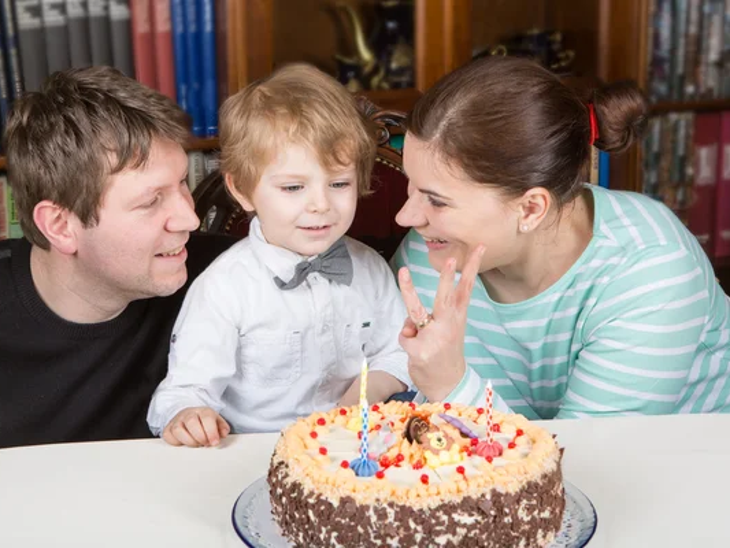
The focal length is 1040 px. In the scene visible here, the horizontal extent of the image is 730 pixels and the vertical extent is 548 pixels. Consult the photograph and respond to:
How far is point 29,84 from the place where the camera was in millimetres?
2386

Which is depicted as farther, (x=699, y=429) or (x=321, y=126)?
(x=321, y=126)

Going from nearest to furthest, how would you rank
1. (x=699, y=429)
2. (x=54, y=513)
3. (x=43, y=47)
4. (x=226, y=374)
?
(x=54, y=513)
(x=699, y=429)
(x=226, y=374)
(x=43, y=47)

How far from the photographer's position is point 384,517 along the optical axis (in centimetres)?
102

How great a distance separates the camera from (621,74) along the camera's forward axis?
2.94 m

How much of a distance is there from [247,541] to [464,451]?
248 mm

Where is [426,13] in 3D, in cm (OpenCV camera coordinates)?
(16, -68, 270)

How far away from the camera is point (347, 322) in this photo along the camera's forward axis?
1827 millimetres

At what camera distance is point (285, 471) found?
1102mm

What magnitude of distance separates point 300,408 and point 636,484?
2.33ft

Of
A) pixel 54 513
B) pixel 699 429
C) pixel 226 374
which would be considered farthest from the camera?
pixel 226 374

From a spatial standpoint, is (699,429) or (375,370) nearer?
(699,429)

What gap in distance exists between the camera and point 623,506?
3.89 feet

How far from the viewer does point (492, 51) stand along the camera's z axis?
9.26 feet

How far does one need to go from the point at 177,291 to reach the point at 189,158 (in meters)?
0.73

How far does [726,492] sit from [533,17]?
195cm

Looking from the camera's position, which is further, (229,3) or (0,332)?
(229,3)

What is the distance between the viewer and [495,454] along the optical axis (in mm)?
1107

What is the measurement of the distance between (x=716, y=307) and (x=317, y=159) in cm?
78

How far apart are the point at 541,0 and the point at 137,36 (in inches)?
45.1

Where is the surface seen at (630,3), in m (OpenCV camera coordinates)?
(0.75, -0.76, 2.91)

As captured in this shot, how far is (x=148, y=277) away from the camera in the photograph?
172 centimetres

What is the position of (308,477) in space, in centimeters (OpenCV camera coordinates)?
(-6, 21, 107)
